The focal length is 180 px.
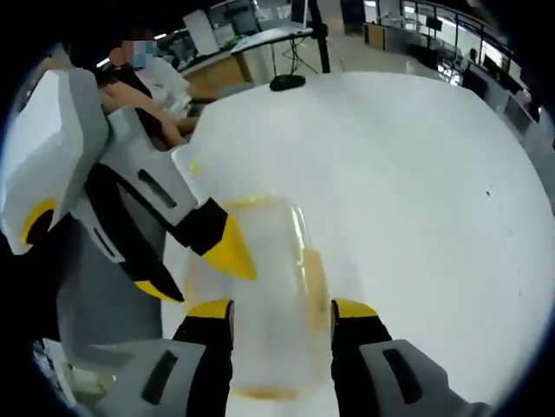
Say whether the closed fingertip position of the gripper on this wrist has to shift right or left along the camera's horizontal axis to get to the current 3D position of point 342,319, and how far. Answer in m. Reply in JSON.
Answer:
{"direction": "right", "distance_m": 0.019}

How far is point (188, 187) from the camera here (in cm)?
8.1

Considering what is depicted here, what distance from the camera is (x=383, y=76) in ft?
1.28

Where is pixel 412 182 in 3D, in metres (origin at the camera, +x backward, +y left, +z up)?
(-0.218, -0.195, 0.047)

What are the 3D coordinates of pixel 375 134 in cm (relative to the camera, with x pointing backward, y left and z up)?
(-27.4, -17.0, 14.2)

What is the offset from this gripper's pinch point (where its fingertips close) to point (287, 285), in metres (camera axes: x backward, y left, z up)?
(-0.070, 0.003, -0.025)

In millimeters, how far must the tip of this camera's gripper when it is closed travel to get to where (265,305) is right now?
85

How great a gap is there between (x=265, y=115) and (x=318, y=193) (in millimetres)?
236

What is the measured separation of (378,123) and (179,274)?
431 millimetres

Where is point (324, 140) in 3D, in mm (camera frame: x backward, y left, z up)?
(-288, -76, 125)

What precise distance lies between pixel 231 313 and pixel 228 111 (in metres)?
0.47

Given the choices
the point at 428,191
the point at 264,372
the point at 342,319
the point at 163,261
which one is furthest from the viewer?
the point at 163,261

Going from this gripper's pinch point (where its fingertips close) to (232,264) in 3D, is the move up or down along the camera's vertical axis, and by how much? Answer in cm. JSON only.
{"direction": "up", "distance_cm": 2.4}

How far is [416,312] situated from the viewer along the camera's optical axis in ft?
0.47

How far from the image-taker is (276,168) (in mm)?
279

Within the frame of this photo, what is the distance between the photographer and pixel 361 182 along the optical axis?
237mm

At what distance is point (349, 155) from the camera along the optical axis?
0.26 meters

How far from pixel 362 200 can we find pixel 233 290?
7.87 inches

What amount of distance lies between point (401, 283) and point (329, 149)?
8.70 inches

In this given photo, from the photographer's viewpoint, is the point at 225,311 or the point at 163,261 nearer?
the point at 225,311

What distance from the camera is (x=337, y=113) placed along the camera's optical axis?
32.0 cm

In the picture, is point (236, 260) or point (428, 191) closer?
point (236, 260)

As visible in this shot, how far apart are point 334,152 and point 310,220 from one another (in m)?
0.12

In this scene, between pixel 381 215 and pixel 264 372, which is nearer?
pixel 264 372

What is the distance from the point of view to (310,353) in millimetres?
156

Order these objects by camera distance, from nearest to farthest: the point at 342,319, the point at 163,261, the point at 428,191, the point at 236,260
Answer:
the point at 342,319 < the point at 236,260 < the point at 428,191 < the point at 163,261

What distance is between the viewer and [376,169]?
24.0 cm
